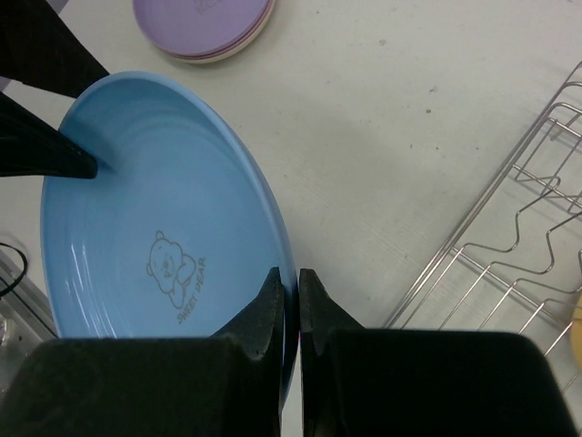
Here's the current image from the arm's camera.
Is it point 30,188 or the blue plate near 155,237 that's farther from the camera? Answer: Point 30,188
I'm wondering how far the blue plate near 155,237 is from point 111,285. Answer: 5.0 centimetres
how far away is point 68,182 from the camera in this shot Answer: 21.9 centimetres
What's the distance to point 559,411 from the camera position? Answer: 3.0 centimetres
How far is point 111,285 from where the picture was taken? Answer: 22.1 centimetres
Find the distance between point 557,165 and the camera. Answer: 38.3 centimetres
